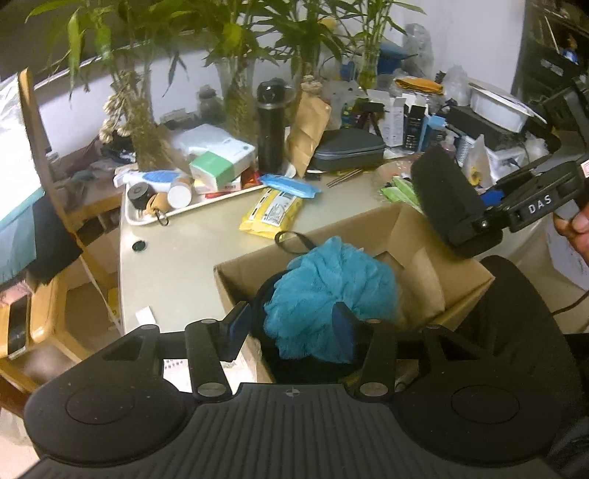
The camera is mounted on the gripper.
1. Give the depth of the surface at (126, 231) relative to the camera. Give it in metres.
0.530 metres
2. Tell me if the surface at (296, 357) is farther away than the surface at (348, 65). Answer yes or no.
no
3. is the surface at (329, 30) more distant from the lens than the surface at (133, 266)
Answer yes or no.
yes
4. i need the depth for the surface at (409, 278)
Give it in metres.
0.333 metres
